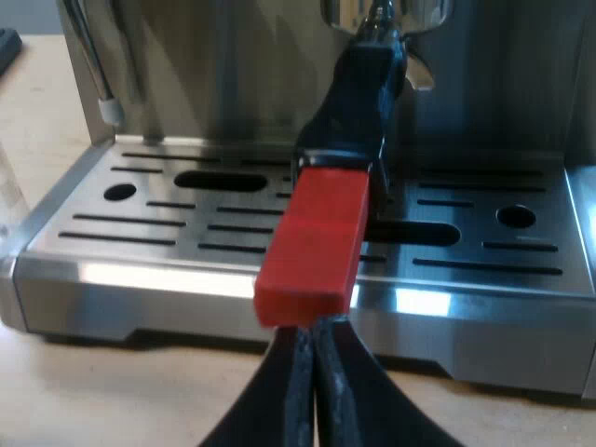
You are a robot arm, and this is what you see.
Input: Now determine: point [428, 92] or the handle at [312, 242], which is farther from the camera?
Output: point [428, 92]
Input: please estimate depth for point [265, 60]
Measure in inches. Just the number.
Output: 12.9
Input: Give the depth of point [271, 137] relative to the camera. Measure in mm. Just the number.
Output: 360
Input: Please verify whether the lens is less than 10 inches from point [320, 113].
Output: yes
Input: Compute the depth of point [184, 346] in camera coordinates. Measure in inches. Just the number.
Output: 12.4
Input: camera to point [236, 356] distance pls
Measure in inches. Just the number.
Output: 12.1
